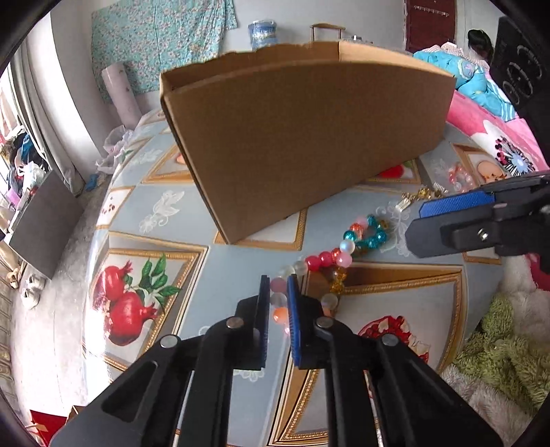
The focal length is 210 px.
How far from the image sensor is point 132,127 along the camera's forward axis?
135.6 cm

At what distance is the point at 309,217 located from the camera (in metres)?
0.17

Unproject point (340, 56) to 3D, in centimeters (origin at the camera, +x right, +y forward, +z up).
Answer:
(11.5, 26.2, 30.7)

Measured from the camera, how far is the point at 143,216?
0.616ft

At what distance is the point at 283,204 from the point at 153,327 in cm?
13.2

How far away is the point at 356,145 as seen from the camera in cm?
14.2

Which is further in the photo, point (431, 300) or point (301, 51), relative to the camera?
point (301, 51)

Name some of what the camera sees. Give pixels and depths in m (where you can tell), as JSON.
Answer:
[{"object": "worktop", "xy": [165, 220], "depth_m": 0.181}, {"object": "cardboard box", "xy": [303, 138], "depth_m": 0.117}, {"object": "beaded necklace", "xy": [330, 258]}]

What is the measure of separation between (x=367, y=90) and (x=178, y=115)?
0.12m

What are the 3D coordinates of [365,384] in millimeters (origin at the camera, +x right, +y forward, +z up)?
(27, 47, -46)

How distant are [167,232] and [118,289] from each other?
0.07 meters

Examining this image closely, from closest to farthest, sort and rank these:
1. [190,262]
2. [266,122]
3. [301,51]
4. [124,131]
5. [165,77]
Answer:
[266,122], [190,262], [165,77], [301,51], [124,131]

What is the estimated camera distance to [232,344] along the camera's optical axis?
7.1 cm

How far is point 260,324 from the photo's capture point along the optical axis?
8.0 centimetres

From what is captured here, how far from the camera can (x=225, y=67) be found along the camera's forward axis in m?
0.23

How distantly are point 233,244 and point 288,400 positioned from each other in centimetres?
11.5

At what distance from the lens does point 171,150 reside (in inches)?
10.39

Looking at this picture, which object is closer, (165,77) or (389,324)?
(389,324)
